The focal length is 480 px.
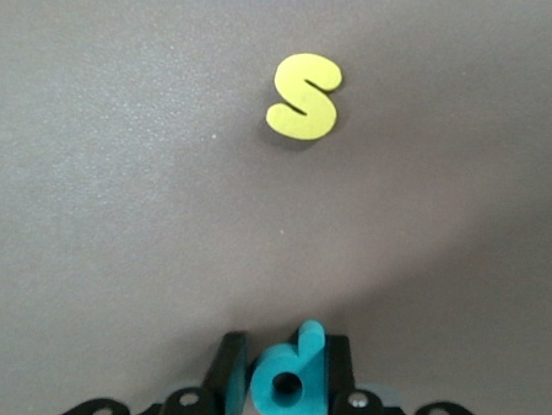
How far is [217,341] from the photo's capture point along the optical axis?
0.529 feet

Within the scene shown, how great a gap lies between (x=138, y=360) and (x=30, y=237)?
0.175 ft

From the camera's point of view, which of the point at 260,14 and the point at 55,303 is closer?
the point at 260,14

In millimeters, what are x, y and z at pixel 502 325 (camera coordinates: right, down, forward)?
(75, 39, 151)

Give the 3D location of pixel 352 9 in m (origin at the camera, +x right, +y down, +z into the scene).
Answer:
(0.023, -0.059, 0.138)

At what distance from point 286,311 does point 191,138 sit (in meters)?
0.06

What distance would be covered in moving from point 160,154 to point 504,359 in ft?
0.43

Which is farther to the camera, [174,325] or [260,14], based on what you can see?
[174,325]

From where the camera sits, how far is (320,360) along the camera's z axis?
0.15 m

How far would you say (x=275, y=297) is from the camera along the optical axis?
0.514 ft

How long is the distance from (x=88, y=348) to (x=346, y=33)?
0.13m

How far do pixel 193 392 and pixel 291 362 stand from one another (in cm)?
3.6

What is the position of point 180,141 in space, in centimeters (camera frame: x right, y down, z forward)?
(-2.9, -2.1, 15.1)

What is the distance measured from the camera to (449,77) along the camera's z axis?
0.455ft

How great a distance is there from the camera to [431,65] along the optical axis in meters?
0.14

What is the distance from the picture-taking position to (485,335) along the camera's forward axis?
0.499ft

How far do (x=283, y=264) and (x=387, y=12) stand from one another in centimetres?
8.4

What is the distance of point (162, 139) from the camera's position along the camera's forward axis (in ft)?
0.49

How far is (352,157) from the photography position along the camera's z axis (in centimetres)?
14.6

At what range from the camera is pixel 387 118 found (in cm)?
14.3
